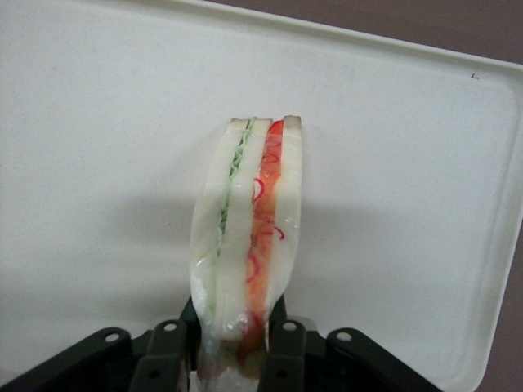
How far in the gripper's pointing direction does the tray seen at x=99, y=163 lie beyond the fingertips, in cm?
About 4.9 cm.

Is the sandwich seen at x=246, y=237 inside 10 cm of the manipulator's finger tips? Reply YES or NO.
YES.

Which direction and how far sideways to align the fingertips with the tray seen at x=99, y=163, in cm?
9.2 cm left.

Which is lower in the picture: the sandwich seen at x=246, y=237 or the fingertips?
The fingertips.

